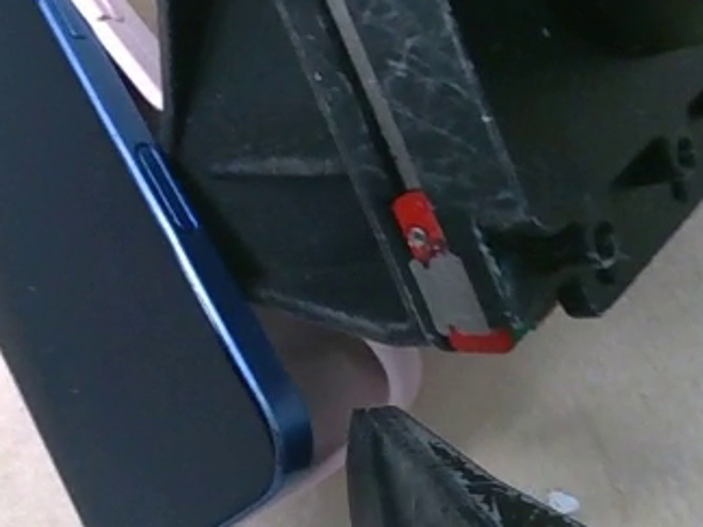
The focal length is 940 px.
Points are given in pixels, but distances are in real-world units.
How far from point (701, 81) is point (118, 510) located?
0.398ft

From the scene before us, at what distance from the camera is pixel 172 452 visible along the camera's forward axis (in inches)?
6.10

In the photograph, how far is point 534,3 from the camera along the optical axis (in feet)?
0.296

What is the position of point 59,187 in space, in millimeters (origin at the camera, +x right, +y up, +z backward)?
(-53, 14, -162)

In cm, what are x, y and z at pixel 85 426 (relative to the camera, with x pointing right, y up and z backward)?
(-5.1, -3.1, -17.2)

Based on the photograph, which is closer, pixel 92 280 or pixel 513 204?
pixel 513 204

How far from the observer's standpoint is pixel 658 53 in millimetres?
101

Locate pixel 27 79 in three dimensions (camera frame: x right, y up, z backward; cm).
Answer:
(-5.9, 3.3, -16.2)

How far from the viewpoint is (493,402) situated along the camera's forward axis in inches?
7.48

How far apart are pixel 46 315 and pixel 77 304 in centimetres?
1.2

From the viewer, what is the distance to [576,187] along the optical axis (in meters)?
0.093

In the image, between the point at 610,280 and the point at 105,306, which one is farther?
the point at 105,306

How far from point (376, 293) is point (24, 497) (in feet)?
0.433

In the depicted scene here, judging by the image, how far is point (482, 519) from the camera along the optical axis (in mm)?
98

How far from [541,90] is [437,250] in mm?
19

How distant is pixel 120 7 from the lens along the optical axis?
0.159m

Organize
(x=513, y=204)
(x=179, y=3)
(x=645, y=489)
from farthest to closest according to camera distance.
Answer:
(x=645, y=489) → (x=179, y=3) → (x=513, y=204)

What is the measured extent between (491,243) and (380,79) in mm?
19

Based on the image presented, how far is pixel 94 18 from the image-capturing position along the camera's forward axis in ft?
0.512

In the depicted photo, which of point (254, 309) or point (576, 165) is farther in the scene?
point (254, 309)

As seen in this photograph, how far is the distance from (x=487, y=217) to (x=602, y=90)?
20 mm

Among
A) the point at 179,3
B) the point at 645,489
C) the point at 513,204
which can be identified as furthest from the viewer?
the point at 645,489

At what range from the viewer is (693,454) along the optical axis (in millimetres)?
182
